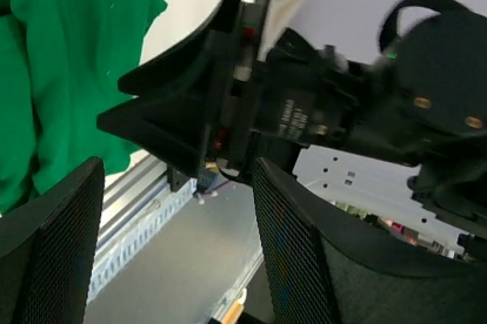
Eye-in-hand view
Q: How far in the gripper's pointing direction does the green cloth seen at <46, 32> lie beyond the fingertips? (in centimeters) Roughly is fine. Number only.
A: 15
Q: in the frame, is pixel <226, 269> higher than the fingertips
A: no
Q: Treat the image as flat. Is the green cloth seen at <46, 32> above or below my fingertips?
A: above
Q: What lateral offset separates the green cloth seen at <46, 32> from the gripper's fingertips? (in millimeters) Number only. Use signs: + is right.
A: -86
